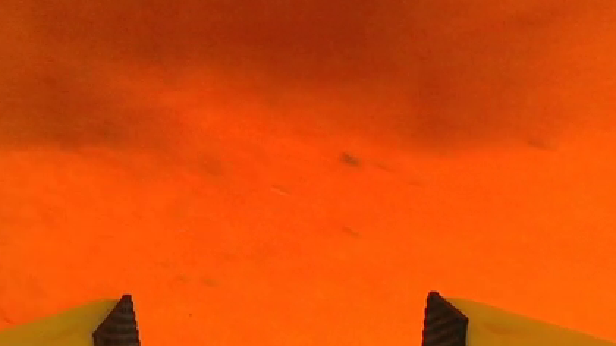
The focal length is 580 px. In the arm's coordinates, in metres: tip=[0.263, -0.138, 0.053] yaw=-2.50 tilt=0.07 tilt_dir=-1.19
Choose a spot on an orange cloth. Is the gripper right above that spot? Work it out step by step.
Orange cloth: pixel (276, 52)
Going straight down, the gripper lands at: (274, 214)
Gap right in the picture ≈ 0.001 m
Gap up in the picture ≈ 0.037 m
Picture right, in the arm's axes = (cos(yaw), sin(yaw)) = (cos(-2.50), sin(-2.50)) = (-0.801, -0.598)
Picture up, in the arm's axes = (-sin(yaw), cos(yaw)) = (0.598, -0.801)
Move = gap right × picture right + gap up × picture up = 0.001 × (-0.801, -0.598) + 0.037 × (0.598, -0.801) = (0.021, -0.030) m
Goal = tip + move = (0.263, -0.138) + (0.021, -0.030) = (0.284, -0.168) m
Distance to move = √(0.021² + (-0.030)²) = 0.037 m
Lined up (within 0.02 m)? 0.037 ≥ 0.02, so no
